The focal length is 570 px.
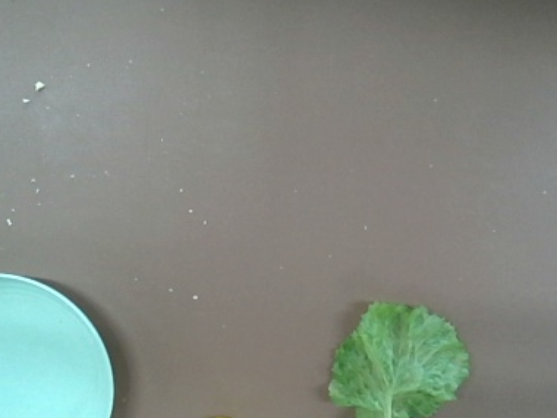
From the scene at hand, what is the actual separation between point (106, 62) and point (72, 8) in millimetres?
53

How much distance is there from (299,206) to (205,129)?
10.5 cm

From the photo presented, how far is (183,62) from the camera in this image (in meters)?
0.50

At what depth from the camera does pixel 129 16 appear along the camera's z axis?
507 mm

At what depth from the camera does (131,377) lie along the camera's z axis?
1.694 ft

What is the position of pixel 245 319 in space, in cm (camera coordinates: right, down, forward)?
(-2.9, 9.9, 50.7)

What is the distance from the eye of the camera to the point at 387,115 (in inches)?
19.39

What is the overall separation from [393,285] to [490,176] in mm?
127

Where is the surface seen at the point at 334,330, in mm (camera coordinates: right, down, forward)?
(51, 110, 502)

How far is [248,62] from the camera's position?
500 mm

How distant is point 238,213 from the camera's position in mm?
504

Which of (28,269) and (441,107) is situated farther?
(28,269)

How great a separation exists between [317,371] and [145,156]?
245 mm

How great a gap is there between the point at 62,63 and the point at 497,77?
375 millimetres

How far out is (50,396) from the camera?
1.701 ft

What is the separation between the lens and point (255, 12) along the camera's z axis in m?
0.50

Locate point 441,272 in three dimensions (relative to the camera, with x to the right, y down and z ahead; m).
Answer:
(0.145, 0.056, 0.493)

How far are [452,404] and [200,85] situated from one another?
362 millimetres

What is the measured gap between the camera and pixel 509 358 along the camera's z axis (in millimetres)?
490
